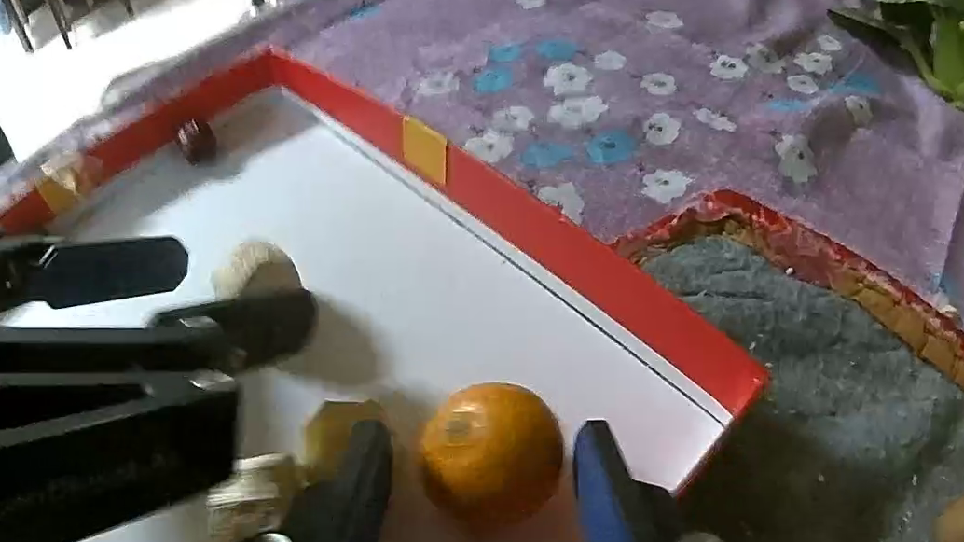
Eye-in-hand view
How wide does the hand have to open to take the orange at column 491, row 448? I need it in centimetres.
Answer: 3.0
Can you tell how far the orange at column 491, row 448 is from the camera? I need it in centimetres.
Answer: 11.3
